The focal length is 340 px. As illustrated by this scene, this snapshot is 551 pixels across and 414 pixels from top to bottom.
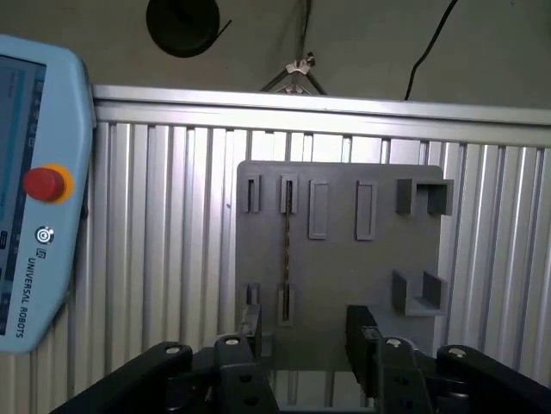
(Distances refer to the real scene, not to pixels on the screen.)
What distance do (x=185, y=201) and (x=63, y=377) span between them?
9.10 inches

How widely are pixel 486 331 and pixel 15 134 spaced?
0.507 meters

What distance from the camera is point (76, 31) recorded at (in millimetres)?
1110

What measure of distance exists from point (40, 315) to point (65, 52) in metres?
0.247

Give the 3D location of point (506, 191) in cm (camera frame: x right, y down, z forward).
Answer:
(23.8, -2.0, 34.8)

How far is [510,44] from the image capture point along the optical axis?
3.621 feet

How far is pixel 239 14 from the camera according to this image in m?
1.097

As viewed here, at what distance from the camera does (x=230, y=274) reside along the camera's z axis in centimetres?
35.3

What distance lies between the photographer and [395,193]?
0.339 meters

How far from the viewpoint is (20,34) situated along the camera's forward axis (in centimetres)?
111.7

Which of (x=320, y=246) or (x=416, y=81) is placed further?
(x=416, y=81)

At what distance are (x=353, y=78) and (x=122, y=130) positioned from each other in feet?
3.072

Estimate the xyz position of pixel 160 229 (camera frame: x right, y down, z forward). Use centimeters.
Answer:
(-11.9, 2.0, 35.0)

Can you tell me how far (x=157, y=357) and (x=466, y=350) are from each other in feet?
0.307

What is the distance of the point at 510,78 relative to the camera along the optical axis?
111.4 cm

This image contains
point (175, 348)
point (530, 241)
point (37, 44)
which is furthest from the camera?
point (530, 241)

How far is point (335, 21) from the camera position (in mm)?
1096

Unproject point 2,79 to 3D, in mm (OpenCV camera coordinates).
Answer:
(-250, -119, 307)

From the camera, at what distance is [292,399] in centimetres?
36.5

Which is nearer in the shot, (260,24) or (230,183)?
(230,183)

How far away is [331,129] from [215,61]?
0.902 meters

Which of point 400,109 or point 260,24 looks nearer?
point 400,109

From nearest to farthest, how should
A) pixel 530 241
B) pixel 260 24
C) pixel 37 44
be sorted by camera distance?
pixel 37 44
pixel 530 241
pixel 260 24
